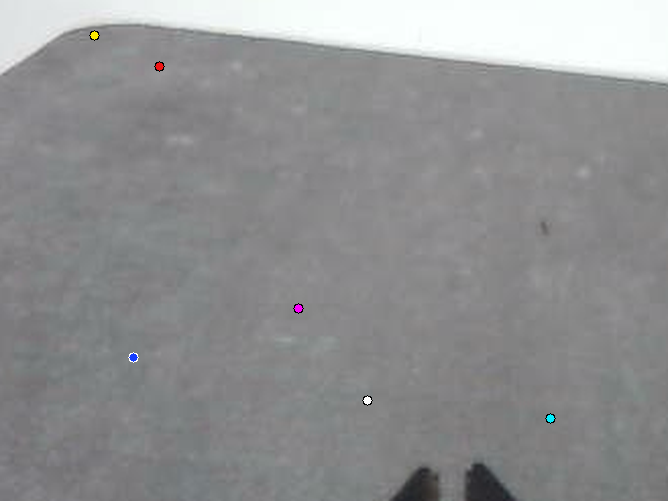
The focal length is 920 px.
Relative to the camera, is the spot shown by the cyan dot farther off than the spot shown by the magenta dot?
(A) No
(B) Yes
A
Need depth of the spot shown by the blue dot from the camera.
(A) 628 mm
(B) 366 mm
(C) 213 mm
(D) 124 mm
B
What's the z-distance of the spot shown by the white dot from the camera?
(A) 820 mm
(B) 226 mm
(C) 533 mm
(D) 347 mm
D
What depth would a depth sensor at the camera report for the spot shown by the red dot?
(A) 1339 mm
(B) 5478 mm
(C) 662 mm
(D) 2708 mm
C
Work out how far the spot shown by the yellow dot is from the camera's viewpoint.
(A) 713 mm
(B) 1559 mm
A
